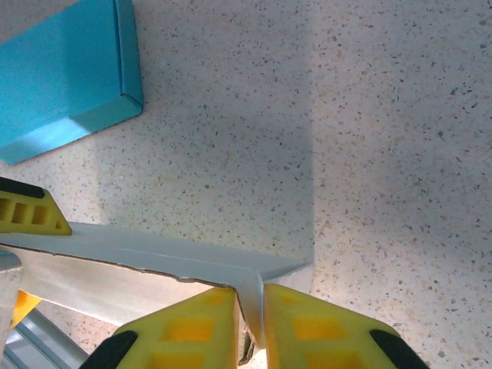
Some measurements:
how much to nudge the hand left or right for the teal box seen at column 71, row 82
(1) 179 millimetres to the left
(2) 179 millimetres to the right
(1) 179 millimetres to the left
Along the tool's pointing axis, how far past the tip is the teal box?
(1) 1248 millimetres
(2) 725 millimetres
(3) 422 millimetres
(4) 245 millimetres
(4) 245 millimetres
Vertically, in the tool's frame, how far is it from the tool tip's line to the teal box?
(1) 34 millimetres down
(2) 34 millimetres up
(2) 34 millimetres up
